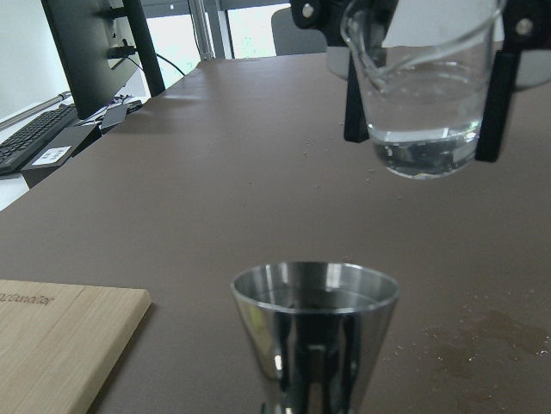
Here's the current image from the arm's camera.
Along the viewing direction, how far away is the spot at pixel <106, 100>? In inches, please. 34.7 inches
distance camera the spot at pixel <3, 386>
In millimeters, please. 291 millimeters
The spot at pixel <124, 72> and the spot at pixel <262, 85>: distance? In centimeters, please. 35.9 centimeters
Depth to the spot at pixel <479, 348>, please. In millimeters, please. 295 millimeters
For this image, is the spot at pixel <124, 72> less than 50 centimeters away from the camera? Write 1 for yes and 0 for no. 0
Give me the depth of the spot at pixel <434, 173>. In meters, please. 0.137 meters
